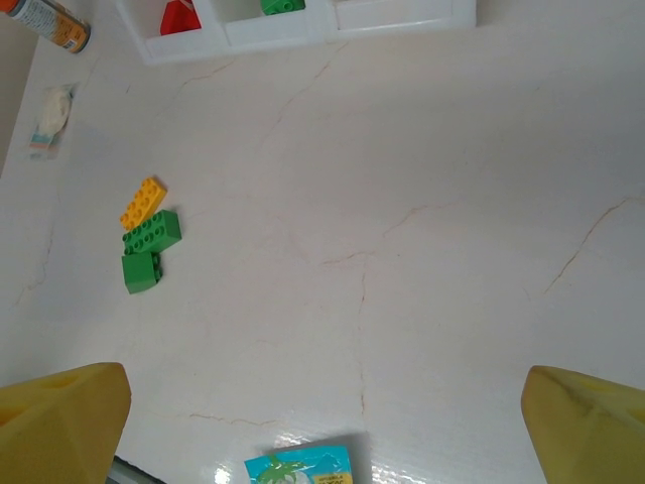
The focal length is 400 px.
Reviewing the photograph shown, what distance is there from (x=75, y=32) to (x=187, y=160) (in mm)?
339

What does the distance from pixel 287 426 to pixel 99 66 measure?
552 millimetres

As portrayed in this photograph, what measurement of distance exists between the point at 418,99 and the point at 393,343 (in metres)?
0.19

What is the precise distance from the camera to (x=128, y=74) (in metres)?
0.52

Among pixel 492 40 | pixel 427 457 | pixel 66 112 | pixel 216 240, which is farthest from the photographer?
pixel 66 112

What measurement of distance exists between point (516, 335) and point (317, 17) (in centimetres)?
28.1

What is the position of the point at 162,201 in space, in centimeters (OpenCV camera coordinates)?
(-17.4, -4.5, 43.6)

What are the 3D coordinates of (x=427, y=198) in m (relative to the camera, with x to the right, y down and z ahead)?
(0.079, -0.032, 0.293)

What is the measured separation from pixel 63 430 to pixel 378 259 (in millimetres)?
248

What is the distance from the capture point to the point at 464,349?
0.26m

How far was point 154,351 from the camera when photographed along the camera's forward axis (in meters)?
0.40

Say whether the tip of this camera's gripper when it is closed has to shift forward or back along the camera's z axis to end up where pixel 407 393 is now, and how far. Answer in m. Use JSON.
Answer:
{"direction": "forward", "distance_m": 0.179}

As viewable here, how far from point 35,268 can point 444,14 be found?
0.58m

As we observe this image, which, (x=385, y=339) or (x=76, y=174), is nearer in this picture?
(x=385, y=339)

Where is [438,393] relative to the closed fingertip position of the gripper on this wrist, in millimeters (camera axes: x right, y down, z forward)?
(78, 68, 169)

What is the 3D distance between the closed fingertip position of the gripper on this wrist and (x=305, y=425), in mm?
237

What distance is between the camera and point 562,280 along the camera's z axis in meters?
0.24

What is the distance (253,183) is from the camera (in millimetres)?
377

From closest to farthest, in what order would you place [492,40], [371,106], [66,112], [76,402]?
[76,402], [492,40], [371,106], [66,112]

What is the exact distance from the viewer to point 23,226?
1.889 ft

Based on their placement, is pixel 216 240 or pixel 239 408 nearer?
pixel 239 408

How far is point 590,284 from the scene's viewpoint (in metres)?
0.23

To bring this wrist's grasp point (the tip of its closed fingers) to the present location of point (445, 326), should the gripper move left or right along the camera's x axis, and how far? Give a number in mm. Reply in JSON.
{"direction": "right", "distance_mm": 84}

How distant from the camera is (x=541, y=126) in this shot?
26.5 centimetres

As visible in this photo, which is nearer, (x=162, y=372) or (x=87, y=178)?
(x=162, y=372)

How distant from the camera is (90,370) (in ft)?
0.28

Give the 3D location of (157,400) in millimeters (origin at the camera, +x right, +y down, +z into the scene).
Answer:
(-159, 155, 384)
